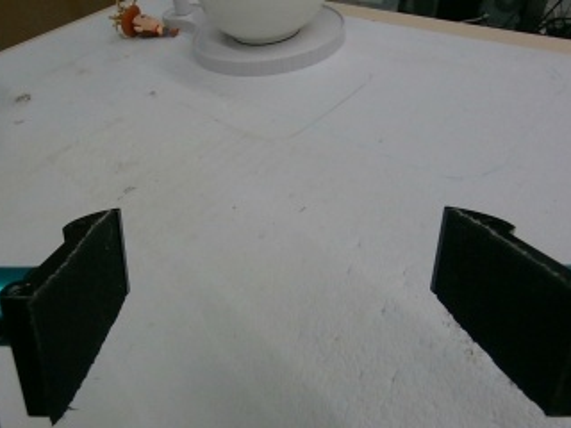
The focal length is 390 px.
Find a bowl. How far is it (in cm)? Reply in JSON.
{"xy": [259, 22], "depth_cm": 36.0}
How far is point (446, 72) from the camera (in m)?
0.332
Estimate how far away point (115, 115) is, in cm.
36.7
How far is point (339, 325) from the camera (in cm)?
18.6
